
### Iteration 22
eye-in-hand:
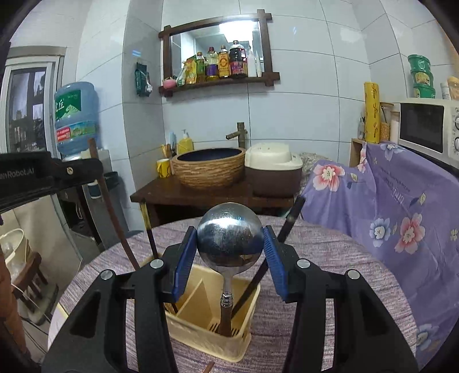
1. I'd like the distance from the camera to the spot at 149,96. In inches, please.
36.8

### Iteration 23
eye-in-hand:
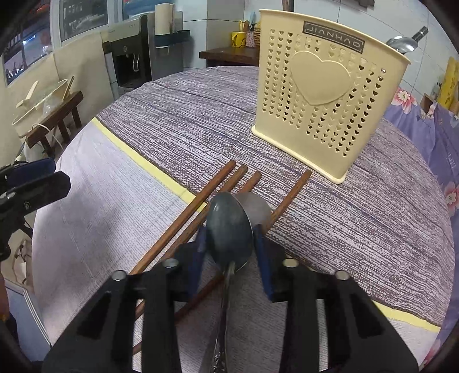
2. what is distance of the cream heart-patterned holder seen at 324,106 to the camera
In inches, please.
5.3
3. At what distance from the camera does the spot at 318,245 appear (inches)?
5.2
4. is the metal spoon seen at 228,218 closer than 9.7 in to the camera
yes
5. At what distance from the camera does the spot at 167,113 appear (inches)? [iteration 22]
43.4
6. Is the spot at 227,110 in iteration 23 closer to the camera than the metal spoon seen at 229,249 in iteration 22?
no
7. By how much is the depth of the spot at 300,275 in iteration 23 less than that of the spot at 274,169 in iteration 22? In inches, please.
21.7
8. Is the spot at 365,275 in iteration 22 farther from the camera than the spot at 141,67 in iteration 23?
no
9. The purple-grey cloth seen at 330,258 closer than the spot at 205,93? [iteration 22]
yes
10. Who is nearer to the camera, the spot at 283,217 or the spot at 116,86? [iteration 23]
spot at 283,217
